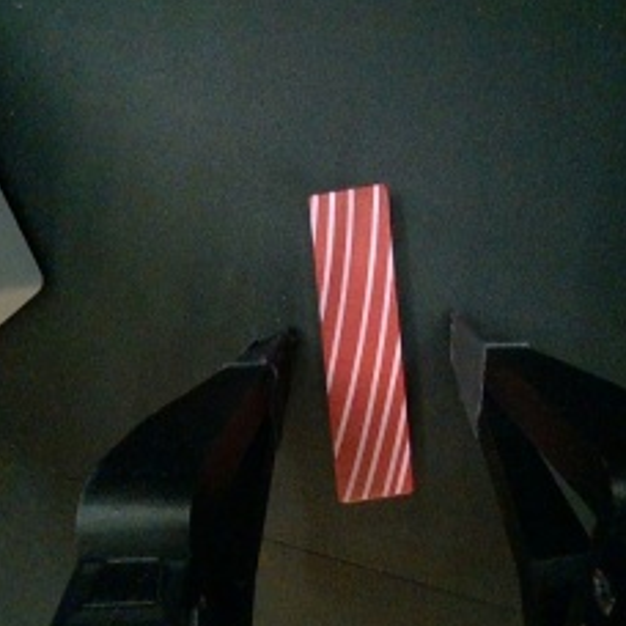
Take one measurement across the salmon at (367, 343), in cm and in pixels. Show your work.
Actual span ≈ 2.7 cm
Edge pixels: (321, 348), (400, 340)
Span in the image = √((400 - 321)² + (348 - 340)²) = 79 px
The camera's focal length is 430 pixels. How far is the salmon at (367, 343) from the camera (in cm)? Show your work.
Distance = focal length × actual span / span in the image = 430 × 2.7 / 79 = 14.7 cm
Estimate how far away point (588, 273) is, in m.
0.15
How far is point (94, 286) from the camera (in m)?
0.17
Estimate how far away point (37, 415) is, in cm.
16.9
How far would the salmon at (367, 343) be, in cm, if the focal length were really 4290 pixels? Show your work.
Distance = focal length × actual span / span in the image = 4290 × 2.7 / 79 = 146.6 cm
